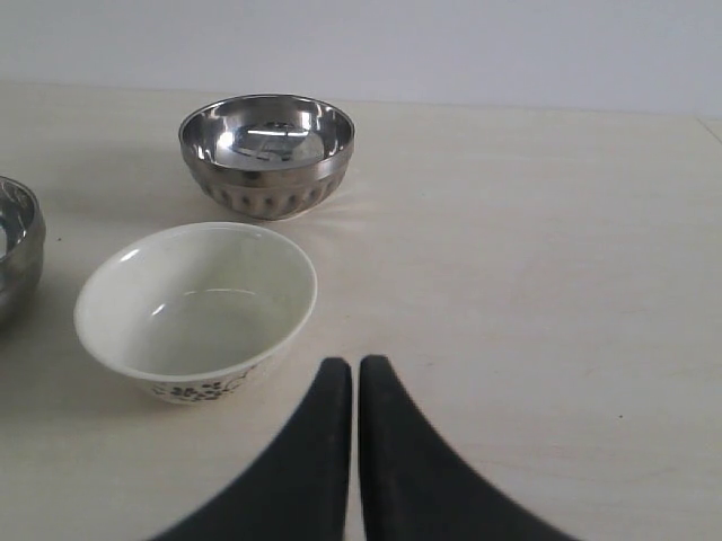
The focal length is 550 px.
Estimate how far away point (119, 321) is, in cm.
32.2
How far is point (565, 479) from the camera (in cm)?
28.3
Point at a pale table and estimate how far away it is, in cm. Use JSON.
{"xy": [542, 259], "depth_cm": 43.1}
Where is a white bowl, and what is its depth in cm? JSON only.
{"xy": [197, 306], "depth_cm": 36.7}
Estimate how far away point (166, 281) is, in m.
0.36
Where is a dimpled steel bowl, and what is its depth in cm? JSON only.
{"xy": [267, 152], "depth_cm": 47.7}
